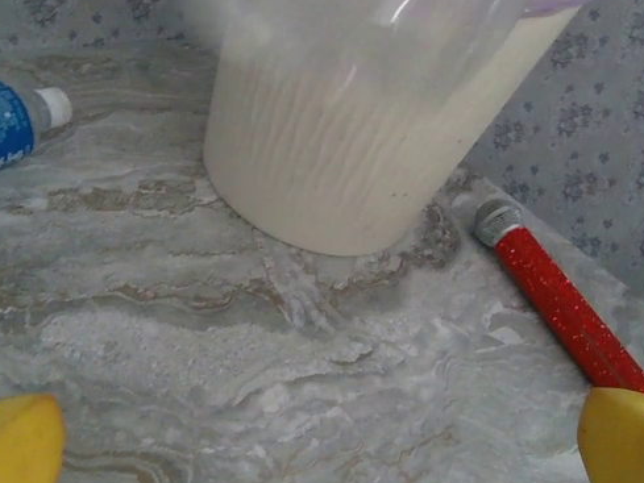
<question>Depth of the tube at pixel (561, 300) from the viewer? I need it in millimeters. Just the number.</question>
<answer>476</answer>
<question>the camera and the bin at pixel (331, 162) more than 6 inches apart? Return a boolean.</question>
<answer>True</answer>
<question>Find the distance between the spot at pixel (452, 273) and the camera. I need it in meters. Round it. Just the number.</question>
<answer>0.50</answer>
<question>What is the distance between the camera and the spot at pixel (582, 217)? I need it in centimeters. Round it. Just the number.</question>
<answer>69</answer>
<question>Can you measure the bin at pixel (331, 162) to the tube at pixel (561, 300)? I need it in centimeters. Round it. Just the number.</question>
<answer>26</answer>
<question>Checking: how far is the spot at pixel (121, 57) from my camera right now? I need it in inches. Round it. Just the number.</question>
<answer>22</answer>
